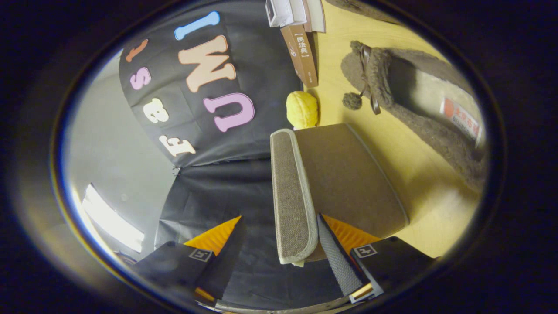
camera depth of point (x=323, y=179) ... 19.3cm.
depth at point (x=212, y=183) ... 104.0cm.
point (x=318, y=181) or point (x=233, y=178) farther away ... Point (x=233, y=178).
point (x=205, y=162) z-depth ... 125.1cm.
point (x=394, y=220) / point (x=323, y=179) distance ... 12.9cm.
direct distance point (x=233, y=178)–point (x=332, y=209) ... 98.3cm.
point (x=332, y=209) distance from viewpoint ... 16.2cm.
